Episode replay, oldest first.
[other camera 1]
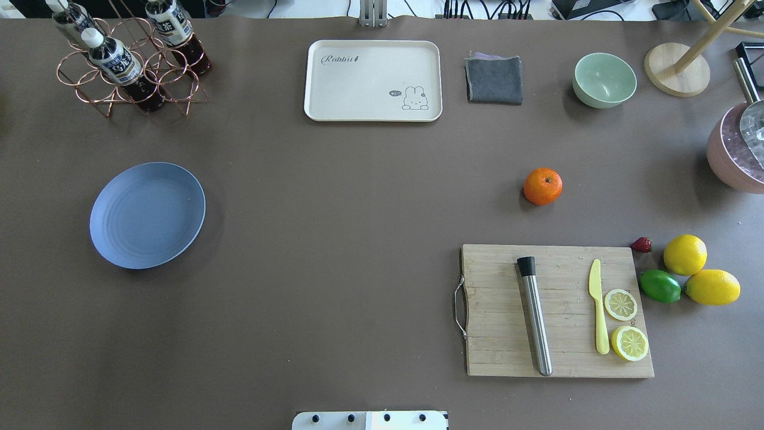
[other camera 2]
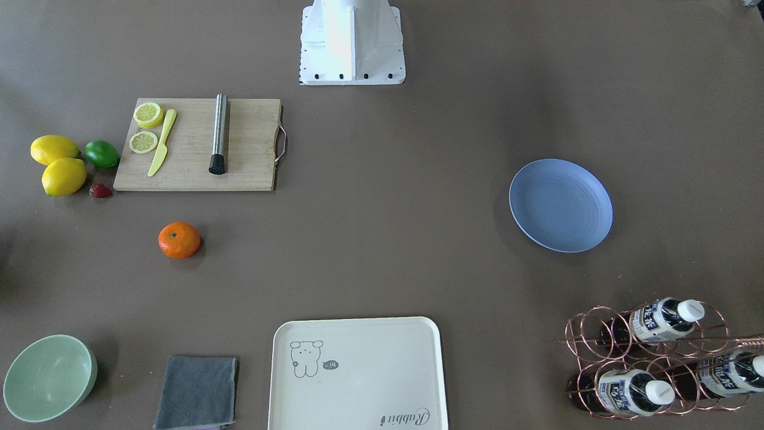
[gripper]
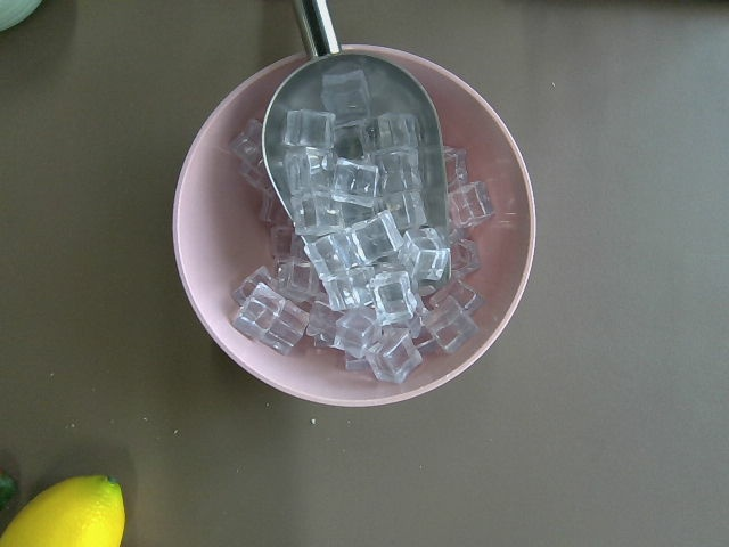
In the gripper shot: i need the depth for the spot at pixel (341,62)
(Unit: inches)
11.0
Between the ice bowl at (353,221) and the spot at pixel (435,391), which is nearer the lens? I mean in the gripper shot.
ice bowl at (353,221)
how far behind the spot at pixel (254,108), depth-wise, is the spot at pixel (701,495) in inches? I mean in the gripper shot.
3.1
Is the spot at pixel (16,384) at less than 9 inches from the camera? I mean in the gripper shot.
No.
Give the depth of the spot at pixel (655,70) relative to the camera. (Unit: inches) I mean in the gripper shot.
15.6
